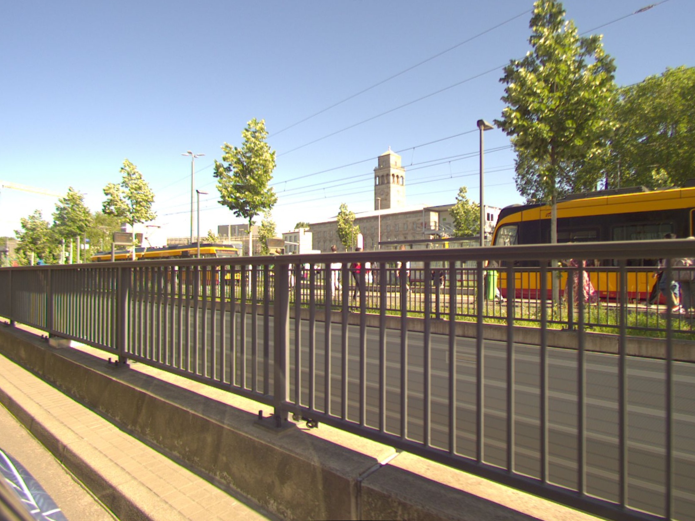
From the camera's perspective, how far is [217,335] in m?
13.5

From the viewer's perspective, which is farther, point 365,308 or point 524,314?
point 365,308

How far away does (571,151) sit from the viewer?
830 centimetres

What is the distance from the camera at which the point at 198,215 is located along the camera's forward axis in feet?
66.2

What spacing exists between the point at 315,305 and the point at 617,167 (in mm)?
40813

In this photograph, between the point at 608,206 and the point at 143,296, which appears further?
the point at 608,206

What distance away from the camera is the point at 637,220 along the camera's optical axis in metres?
11.5

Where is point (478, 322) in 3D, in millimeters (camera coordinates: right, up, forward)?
(2450, -1138, 8045)

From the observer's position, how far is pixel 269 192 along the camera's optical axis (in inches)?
579

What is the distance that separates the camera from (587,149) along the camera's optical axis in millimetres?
8035

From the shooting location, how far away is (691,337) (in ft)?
20.8

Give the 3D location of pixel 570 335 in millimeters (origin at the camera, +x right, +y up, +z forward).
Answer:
(3462, -1135, 6646)

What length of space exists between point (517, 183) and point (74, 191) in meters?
42.8

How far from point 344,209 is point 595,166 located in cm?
2653

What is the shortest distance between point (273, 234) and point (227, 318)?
28.0 m

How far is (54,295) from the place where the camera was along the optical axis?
5.79 m

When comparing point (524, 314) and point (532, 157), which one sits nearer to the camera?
point (524, 314)

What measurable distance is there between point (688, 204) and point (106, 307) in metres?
12.8

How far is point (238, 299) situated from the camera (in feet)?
43.6

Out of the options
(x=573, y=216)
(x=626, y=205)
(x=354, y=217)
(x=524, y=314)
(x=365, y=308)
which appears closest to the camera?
(x=524, y=314)

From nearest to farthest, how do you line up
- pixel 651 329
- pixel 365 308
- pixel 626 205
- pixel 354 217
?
pixel 651 329
pixel 365 308
pixel 626 205
pixel 354 217

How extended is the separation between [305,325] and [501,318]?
4.97m

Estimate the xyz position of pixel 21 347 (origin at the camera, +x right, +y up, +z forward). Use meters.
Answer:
(-4.46, -1.16, 6.07)
